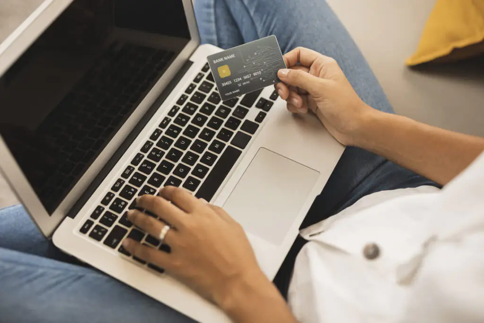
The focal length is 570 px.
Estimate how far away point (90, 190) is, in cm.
68.0
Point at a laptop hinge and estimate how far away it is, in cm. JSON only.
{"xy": [128, 141], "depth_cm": 71.2}
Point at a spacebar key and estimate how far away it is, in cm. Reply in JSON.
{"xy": [219, 173], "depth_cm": 69.5}
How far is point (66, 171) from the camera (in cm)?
64.5
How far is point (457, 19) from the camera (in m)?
0.82
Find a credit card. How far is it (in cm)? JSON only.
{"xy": [246, 67], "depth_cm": 70.9}
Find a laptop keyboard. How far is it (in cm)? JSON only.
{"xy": [179, 158], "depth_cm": 70.0}
